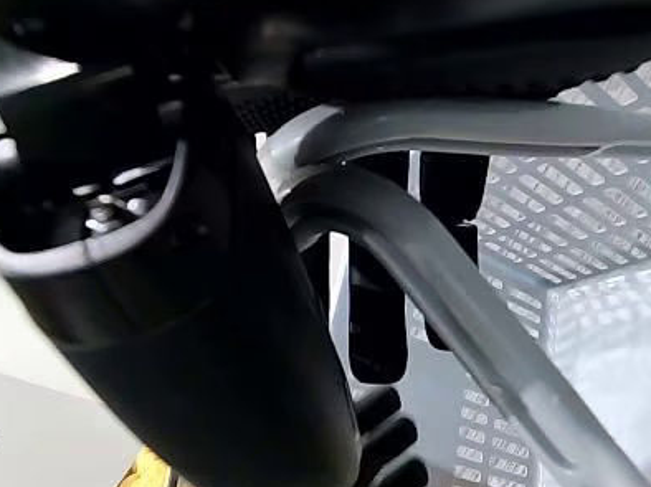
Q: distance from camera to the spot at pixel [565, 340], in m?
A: 0.383 m
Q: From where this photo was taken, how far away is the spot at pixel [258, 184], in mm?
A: 61 mm
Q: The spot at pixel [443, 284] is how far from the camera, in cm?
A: 8.1 cm
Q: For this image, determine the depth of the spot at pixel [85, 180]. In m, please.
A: 0.059 m
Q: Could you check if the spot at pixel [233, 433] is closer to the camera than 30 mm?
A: No
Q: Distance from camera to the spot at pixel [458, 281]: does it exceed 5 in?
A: No
